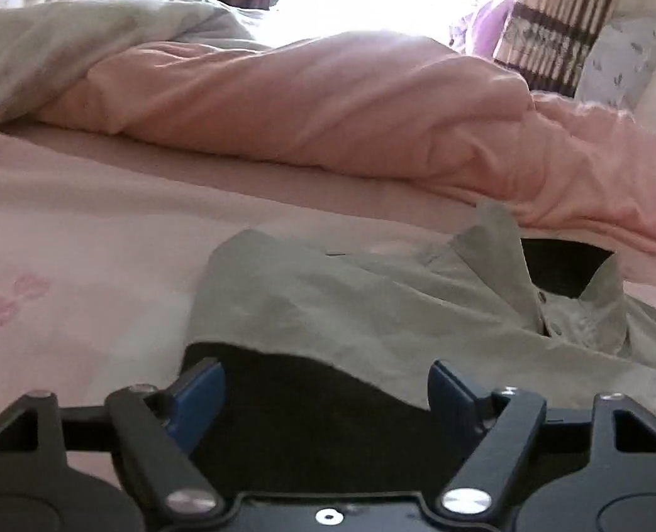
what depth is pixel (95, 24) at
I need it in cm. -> 45.9cm
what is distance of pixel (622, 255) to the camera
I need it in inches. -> 21.2in
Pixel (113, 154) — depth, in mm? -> 449mm
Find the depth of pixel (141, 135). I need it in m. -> 0.465m
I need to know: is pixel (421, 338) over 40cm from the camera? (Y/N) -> N
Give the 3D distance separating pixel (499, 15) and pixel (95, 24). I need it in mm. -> 2120mm
